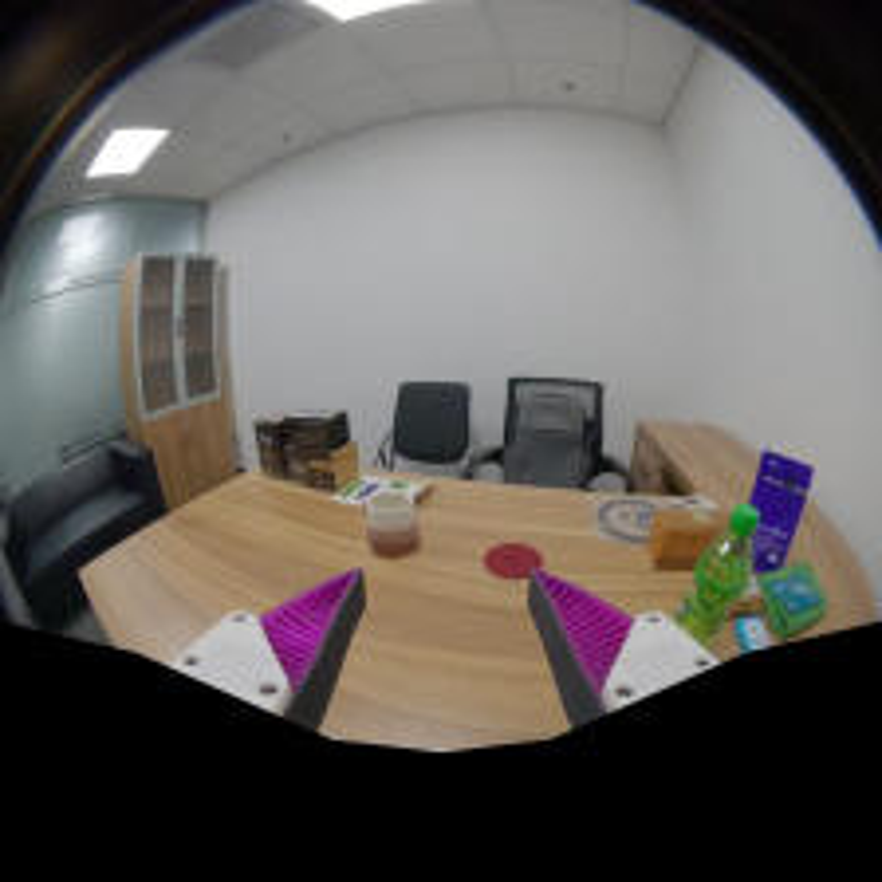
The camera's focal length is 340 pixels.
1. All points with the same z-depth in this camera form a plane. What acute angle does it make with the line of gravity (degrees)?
17°
